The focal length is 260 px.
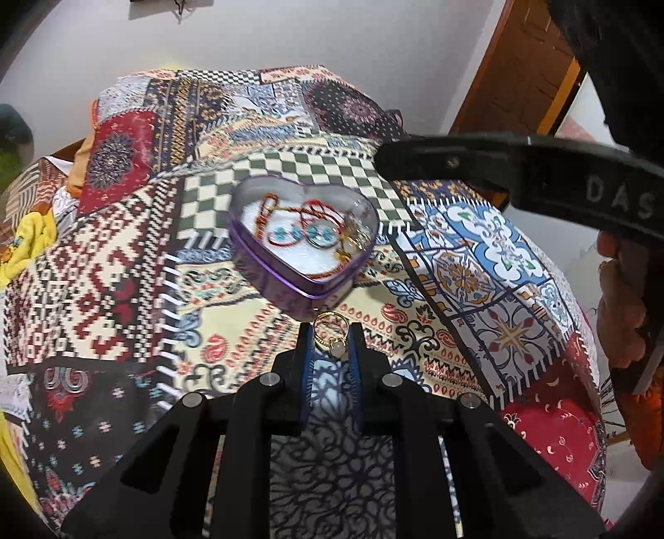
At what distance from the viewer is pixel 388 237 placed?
208mm

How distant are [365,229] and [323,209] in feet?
0.111

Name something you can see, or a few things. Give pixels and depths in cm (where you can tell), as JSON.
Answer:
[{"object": "wooden door", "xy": [523, 75]}, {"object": "pale stone", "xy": [334, 344], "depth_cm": 13.1}, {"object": "purple heart-shaped tin", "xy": [266, 265], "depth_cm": 12.7}]

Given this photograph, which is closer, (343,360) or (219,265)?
(343,360)

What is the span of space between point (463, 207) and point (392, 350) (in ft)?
0.679

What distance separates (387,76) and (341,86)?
1.076 meters

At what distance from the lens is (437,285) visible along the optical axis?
183 millimetres

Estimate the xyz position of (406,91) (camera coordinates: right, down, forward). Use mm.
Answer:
(514, -1234, 1423)

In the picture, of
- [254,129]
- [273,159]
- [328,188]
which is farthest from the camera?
[254,129]

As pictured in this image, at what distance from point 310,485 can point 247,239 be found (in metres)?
0.127

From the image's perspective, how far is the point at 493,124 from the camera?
137.0 centimetres

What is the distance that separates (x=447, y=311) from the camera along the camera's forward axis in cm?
16.4

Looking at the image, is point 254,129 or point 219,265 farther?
point 254,129

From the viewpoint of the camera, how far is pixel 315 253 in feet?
0.482

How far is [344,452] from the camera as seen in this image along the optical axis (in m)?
0.094

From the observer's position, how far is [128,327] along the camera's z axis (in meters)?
0.114

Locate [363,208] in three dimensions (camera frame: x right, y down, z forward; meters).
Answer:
(0.021, -0.041, 0.175)

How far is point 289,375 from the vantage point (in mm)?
88
